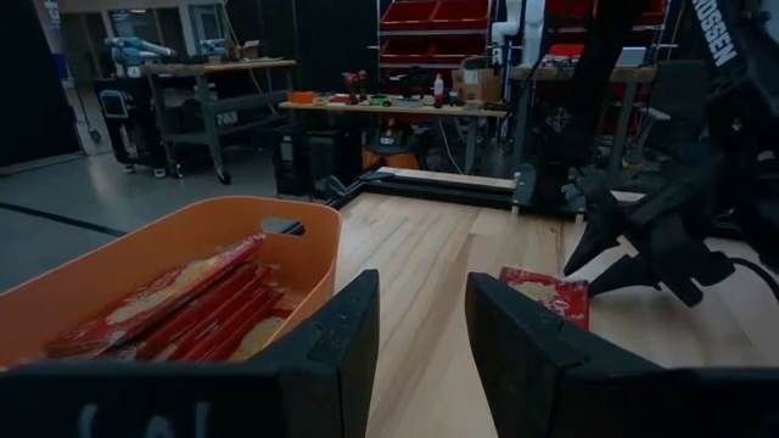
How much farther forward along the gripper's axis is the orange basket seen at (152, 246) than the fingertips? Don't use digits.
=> twenty-six centimetres
